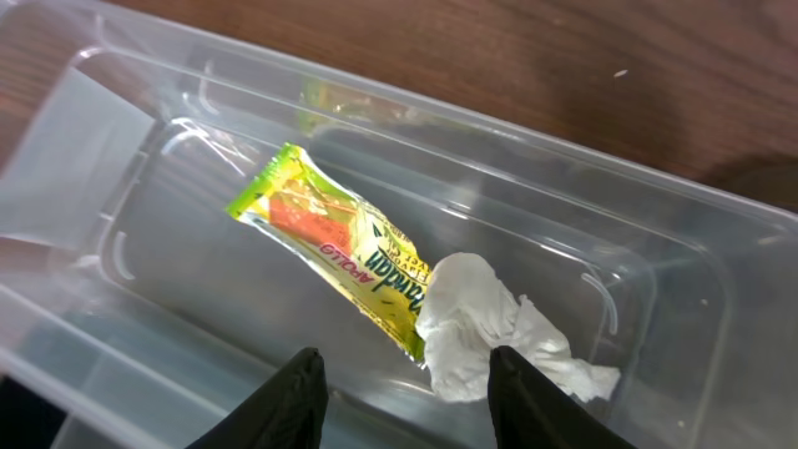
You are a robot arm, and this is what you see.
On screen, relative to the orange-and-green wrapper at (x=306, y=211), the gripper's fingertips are lower.
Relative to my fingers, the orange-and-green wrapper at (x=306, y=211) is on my left.
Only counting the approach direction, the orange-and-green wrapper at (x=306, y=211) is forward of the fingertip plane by 4.9in.
